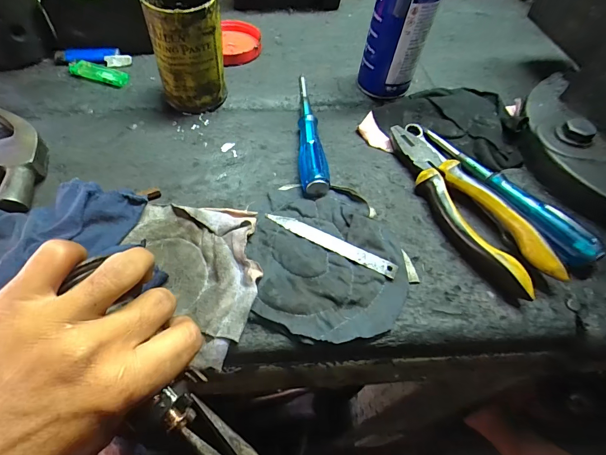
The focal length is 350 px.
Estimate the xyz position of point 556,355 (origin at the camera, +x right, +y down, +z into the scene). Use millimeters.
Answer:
(212, 108, 318)

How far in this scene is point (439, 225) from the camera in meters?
0.339

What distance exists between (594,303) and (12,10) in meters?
0.655

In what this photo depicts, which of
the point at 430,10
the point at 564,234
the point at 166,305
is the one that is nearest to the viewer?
the point at 166,305

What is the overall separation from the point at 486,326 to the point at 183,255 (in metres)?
0.247

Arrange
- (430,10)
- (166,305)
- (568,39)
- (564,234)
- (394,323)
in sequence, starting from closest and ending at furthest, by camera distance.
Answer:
(166,305) → (394,323) → (564,234) → (430,10) → (568,39)

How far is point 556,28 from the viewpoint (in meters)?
0.432

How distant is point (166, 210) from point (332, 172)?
173 mm

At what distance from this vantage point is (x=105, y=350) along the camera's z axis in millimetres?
155

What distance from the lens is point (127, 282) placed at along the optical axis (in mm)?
169

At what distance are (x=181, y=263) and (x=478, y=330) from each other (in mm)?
238

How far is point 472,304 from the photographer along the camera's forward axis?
294mm

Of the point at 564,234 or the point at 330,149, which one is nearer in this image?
the point at 564,234

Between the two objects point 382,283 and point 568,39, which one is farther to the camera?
point 568,39

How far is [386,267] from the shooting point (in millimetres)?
297

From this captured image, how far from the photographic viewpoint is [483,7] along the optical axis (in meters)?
0.629

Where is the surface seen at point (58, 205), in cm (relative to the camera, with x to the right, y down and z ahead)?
(-22.2, -2.0, 29.6)

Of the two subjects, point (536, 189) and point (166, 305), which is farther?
point (536, 189)

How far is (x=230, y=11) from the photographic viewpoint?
0.538 metres

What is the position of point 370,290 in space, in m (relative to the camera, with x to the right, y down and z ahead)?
(0.052, 0.050, 0.284)

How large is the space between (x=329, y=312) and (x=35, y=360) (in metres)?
0.187

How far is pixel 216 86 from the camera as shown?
1.293 ft

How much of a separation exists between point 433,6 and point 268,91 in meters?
0.195
